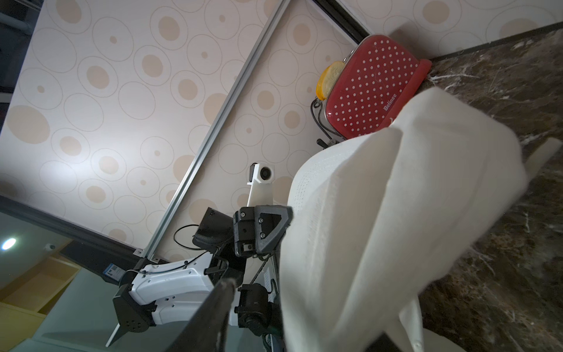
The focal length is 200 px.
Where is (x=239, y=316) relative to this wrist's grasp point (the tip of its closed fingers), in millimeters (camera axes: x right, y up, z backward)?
(-97, -259, -365)

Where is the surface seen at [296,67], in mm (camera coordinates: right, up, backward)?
(55, 337, -661)

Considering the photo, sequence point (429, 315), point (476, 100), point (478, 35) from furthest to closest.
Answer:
point (478, 35) > point (476, 100) > point (429, 315)

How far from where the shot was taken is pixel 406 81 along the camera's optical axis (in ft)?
1.658

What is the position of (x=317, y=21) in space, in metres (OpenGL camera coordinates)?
(0.120, 0.460, -0.634)

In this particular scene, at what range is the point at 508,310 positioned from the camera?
0.736 feet

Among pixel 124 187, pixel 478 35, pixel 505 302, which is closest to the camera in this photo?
pixel 505 302

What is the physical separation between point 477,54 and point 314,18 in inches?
17.33

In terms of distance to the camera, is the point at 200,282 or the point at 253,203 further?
the point at 200,282

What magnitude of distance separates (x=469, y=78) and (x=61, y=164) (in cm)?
112.6

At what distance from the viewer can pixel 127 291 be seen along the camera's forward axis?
39.3 centimetres

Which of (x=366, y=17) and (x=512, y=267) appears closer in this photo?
(x=512, y=267)

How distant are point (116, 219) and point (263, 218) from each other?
691 millimetres

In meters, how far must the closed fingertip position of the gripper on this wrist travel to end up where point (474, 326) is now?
0.303

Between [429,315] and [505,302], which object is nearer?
[505,302]

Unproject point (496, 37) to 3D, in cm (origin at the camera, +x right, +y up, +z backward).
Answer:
(46.0, 27.2, -41.7)

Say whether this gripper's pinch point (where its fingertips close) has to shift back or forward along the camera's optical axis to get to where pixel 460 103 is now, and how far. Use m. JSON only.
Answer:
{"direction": "back", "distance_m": 0.019}

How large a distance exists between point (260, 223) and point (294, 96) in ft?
1.668

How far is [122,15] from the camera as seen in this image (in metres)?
0.554

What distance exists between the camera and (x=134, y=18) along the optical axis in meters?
0.560

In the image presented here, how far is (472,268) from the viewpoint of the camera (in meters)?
0.267

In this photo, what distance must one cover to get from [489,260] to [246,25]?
0.739 metres

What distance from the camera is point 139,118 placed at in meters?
0.627

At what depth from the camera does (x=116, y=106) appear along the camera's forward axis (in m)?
0.608

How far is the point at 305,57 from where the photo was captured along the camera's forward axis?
0.656 metres

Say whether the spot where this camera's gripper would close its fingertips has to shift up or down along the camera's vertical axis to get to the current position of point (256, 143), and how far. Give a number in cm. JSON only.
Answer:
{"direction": "up", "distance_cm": 15.4}

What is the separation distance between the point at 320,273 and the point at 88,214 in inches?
36.25
